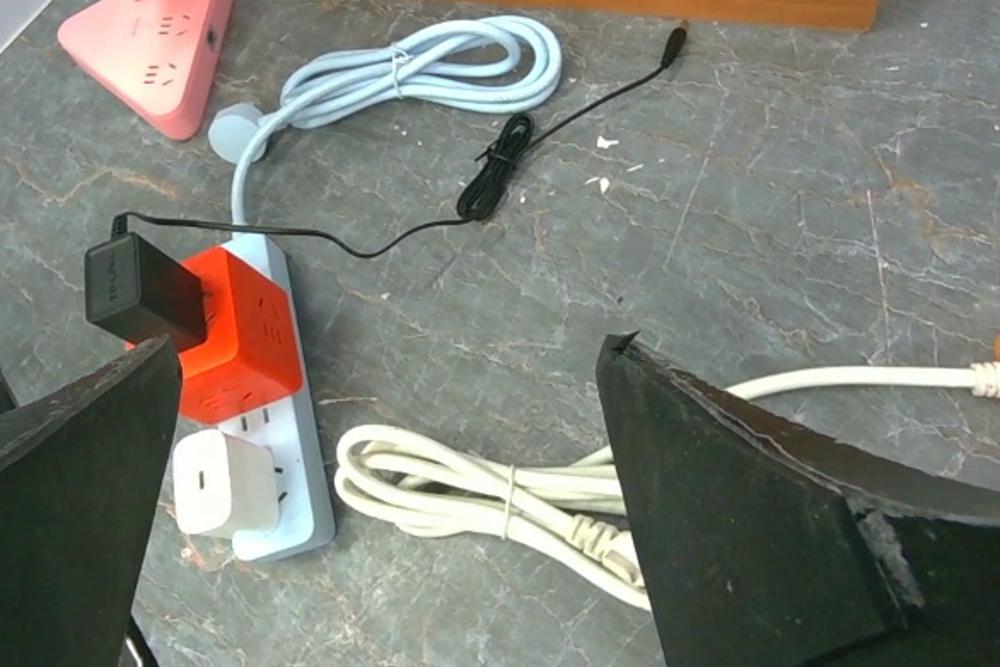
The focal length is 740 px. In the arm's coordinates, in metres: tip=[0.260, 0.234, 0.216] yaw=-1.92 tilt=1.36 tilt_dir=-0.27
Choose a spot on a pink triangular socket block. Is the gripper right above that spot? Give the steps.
Pink triangular socket block: pixel (145, 38)
Going straight down, the gripper lands at: (553, 494)
Error right in the picture ≈ -0.249 m
Error up in the picture ≈ 0.319 m
Picture right, in the arm's axes = (cos(yaw), sin(yaw)) = (cos(-1.92), sin(-1.92)) = (-0.342, -0.940)
Picture up, in the arm's axes = (-sin(yaw), cos(yaw)) = (0.940, -0.342)
Move = error right × picture right + error up × picture up = -0.249 × (-0.342, -0.940) + 0.319 × (0.940, -0.342) = (0.385, 0.125) m
New position = tip + move = (0.260, 0.234) + (0.385, 0.125) = (0.645, 0.359) m
Distance to move = √(0.385² + 0.125²) = 0.405 m
Lined up (within 0.02 m)? 0.405 ≥ 0.02, so no
